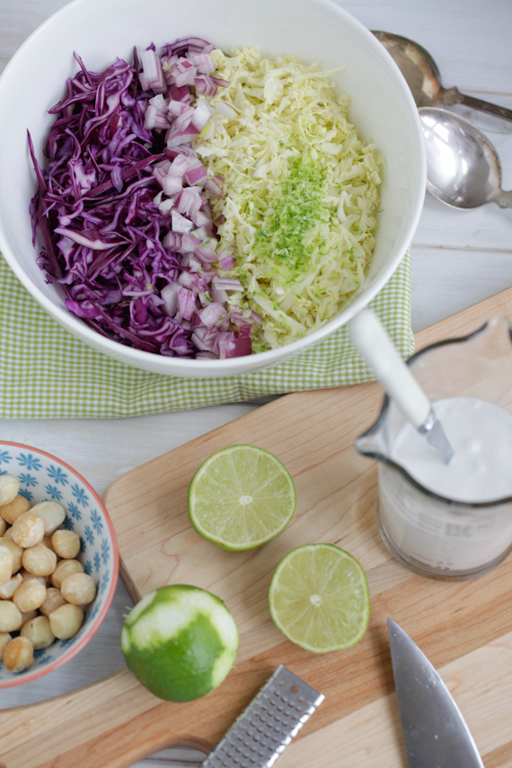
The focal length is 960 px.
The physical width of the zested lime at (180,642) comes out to 5.4 centimetres.
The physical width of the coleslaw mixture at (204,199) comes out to 18.1 centimetres.
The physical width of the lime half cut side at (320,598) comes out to 4.9 centimetres.
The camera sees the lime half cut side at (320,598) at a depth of 46.9 centimetres.
